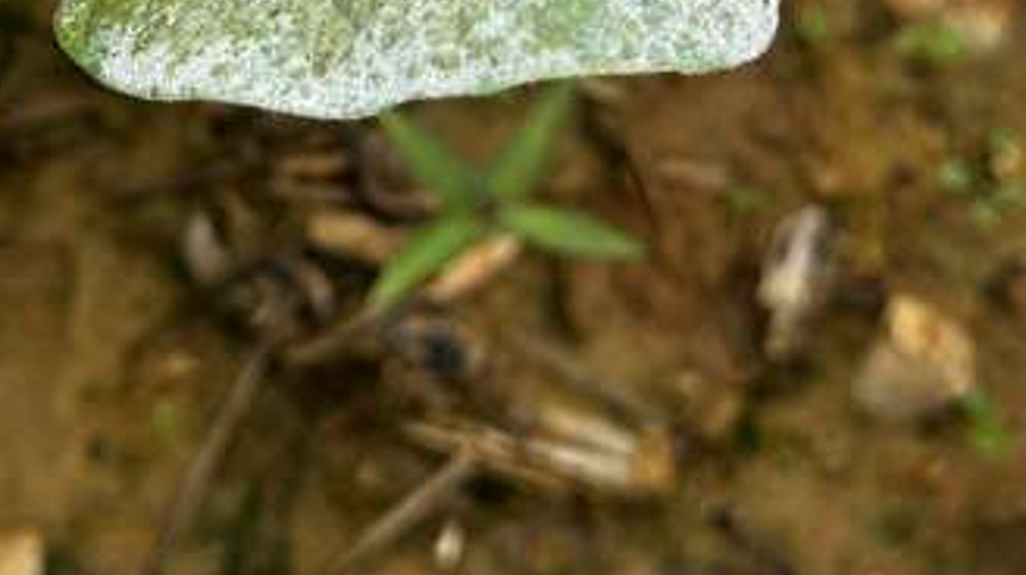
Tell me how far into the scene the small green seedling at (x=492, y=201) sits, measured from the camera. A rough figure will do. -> 54 cm
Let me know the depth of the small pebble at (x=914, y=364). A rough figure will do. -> 55 cm
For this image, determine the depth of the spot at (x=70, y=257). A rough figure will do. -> 54 cm
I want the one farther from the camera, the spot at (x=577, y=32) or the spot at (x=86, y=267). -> the spot at (x=86, y=267)
